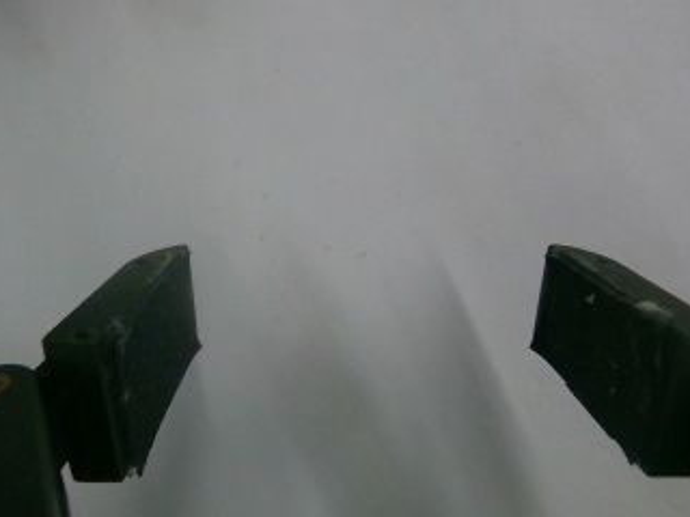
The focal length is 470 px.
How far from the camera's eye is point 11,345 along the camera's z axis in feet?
0.405

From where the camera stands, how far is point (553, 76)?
0.529 feet

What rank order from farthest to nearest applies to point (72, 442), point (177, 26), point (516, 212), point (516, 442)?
1. point (177, 26)
2. point (516, 212)
3. point (516, 442)
4. point (72, 442)

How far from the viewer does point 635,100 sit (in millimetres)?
159

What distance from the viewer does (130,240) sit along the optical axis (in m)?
0.135

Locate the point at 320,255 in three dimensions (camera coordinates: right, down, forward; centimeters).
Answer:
(-0.7, -0.1, 13.5)

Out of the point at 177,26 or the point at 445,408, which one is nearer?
the point at 445,408

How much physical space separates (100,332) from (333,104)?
113 millimetres

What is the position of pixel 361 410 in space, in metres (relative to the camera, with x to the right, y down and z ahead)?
(0.004, 0.039, 0.121)

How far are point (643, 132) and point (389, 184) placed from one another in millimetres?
88

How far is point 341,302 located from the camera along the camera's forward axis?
5.14 inches

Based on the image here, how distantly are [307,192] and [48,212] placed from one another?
0.077 meters

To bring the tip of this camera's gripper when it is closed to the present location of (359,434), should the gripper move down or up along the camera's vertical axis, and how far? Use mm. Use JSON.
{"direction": "down", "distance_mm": 38}

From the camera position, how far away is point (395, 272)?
0.441ft

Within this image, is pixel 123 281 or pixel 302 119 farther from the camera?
pixel 302 119

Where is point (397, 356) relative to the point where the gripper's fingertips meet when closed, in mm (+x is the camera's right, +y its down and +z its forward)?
(7, 20, 14)

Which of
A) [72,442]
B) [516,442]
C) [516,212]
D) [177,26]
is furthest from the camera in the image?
[177,26]

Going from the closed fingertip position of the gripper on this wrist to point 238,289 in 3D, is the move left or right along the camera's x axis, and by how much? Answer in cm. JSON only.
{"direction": "left", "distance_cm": 3.7}

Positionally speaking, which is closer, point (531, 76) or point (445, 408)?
point (445, 408)

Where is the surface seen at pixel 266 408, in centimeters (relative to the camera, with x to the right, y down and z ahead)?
(-2.0, 3.9, 12.0)

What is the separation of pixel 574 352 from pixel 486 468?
0.048 m

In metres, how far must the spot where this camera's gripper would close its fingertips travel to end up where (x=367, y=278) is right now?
0.021

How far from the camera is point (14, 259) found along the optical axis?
0.132m

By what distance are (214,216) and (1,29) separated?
0.362 feet

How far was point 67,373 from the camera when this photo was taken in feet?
0.206

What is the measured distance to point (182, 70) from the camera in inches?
6.21

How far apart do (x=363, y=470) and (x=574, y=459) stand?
2.12 inches
